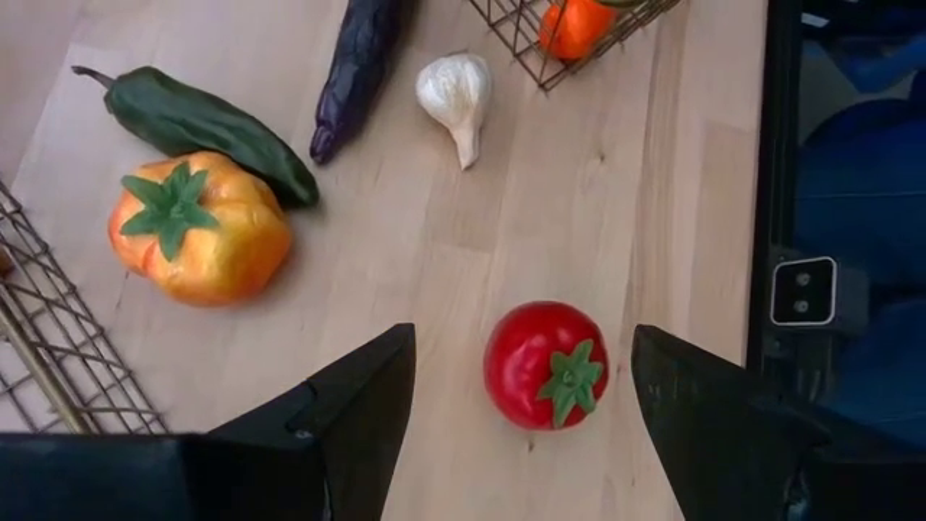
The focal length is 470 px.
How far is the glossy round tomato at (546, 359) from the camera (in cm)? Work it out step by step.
True size: about 6.6 cm
Opposite edges: (546, 301), (546, 430)
Size in pixels = 430 - 301 = 129 px
Depth = focal length * true size / size in pixels = 470 * 6.6 / 129 = 24.0 cm
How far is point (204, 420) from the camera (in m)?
0.266
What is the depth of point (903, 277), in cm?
52.3
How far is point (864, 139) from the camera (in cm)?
55.1
